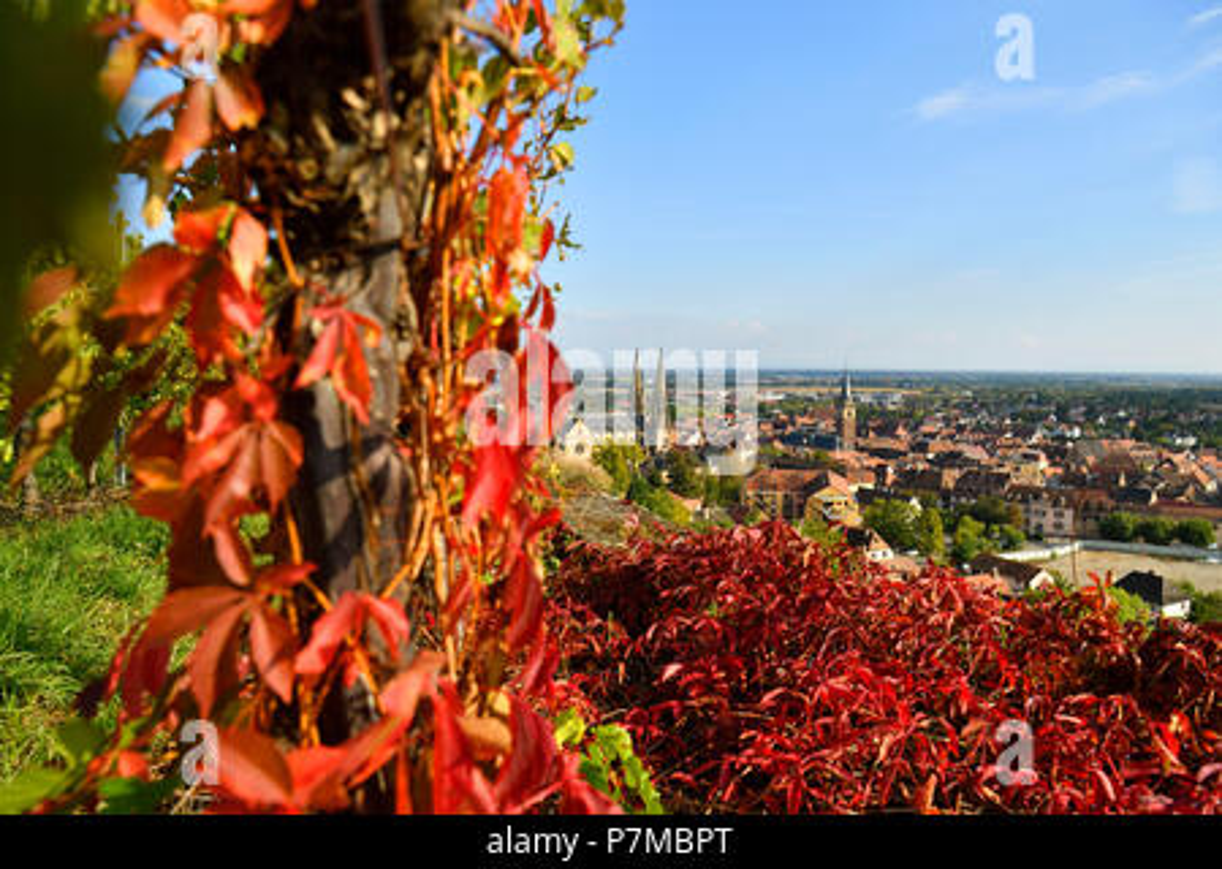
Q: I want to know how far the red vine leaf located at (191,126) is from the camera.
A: 51 cm
